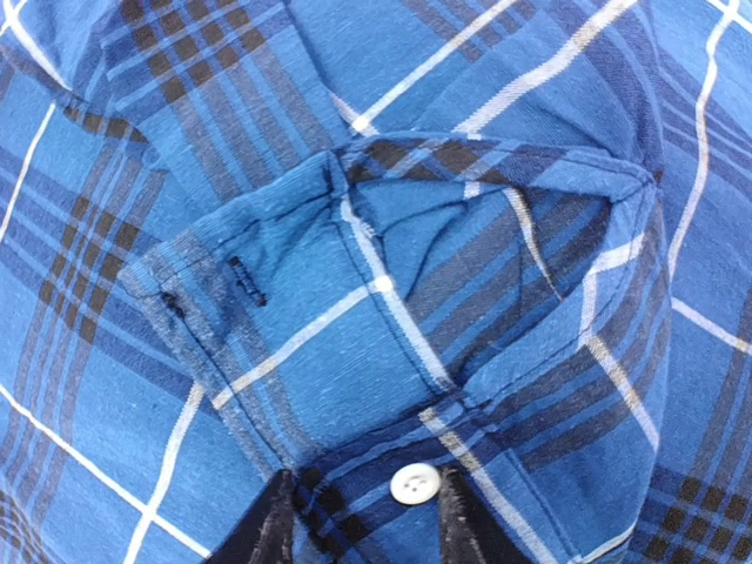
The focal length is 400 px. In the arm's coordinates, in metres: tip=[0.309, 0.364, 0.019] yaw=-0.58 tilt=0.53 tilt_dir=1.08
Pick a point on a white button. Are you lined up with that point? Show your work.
White button: pixel (414, 483)
Where the gripper would land: (367, 487)
Offset right in the picture: about 0.012 m
Offset up in the picture: about 0.004 m
Picture right, in the arm's axes = (cos(yaw), sin(yaw)) = (cos(-0.58), sin(-0.58)) = (0.836, -0.548)
Picture up, in the arm's axes = (-sin(yaw), cos(yaw)) = (0.548, 0.836)
Move = offset right * picture right + offset up * picture up = 0.012 * (0.836, -0.548) + 0.004 * (0.548, 0.836) = (0.012, -0.003) m
Goal = tip + move = (0.309, 0.364) + (0.012, -0.003) = (0.321, 0.361) m
Length of the move = sqrt(0.012^2 + (-0.003)^2) = 0.012 m
Lined up (within 0.02 m)? 0.012 < 0.02, so yes
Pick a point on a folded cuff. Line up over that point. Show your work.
Folded cuff: pixel (388, 293)
Where the gripper would land: (367, 487)
Offset right in the picture: about 0.005 m
Offset up in the picture: about 0.050 m
Picture right, in the arm's axes = (cos(yaw), sin(yaw)) = (cos(-0.58), sin(-0.58)) = (0.836, -0.548)
Picture up, in the arm's axes = (-sin(yaw), cos(yaw)) = (0.548, 0.836)
Move = offset right * picture right + offset up * picture up = 0.005 * (0.836, -0.548) + 0.050 * (0.548, 0.836) = (0.032, 0.039) m
Goal = tip + move = (0.309, 0.364) + (0.032, 0.039) = (0.341, 0.403) m
Length of the move = sqrt(0.032^2 + 0.039^2) = 0.050 m
Lined up to begin with (within 0.02 m)? 0.050 >= 0.02, so no
